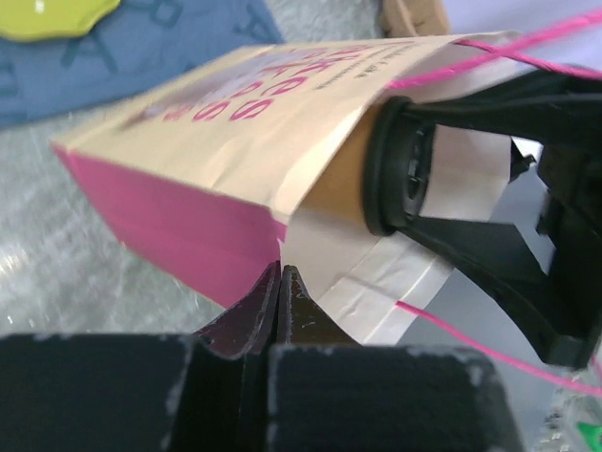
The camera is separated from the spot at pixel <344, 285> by 266mm.
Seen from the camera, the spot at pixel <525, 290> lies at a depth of 186mm.
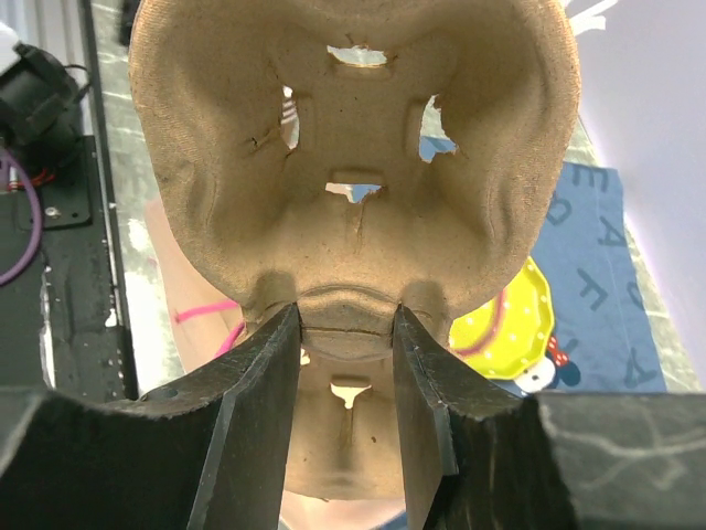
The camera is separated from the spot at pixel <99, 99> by 541mm.
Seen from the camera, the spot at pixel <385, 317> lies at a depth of 139mm.
